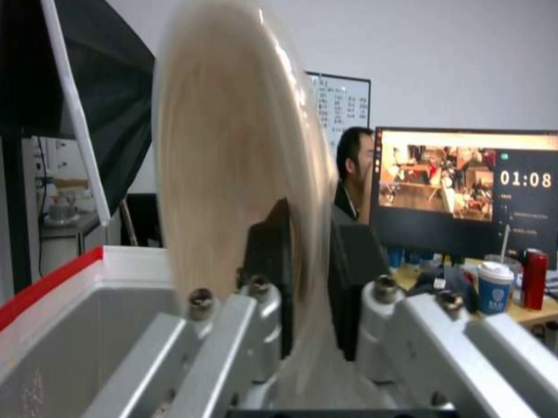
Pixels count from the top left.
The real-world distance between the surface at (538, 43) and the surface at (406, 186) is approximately 349 cm.
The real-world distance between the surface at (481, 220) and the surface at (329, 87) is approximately 173 cm.
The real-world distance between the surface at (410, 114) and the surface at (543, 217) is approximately 205 cm.
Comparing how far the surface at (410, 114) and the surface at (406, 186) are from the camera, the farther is the surface at (410, 114).
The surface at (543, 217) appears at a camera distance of 99 cm.
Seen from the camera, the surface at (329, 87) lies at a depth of 254 cm.
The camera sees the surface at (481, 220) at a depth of 105 cm.
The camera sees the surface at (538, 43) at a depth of 325 cm.
